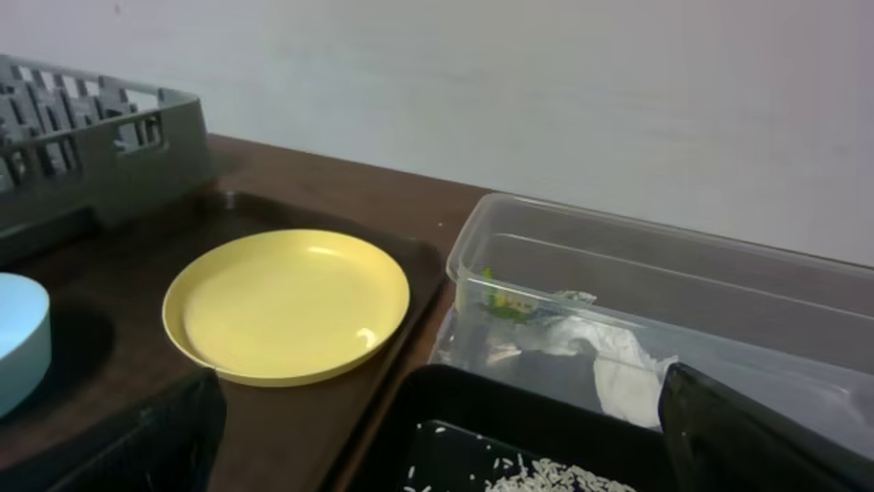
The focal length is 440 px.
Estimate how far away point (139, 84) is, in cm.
54.6
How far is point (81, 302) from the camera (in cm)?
34.8
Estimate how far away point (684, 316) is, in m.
0.356
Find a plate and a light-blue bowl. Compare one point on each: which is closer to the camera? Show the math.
Plate: at (287, 305), depth ≈ 36.3 cm
Light-blue bowl: at (25, 332), depth ≈ 26.5 cm
Depths: 26.5 < 36.3
Answer: light-blue bowl
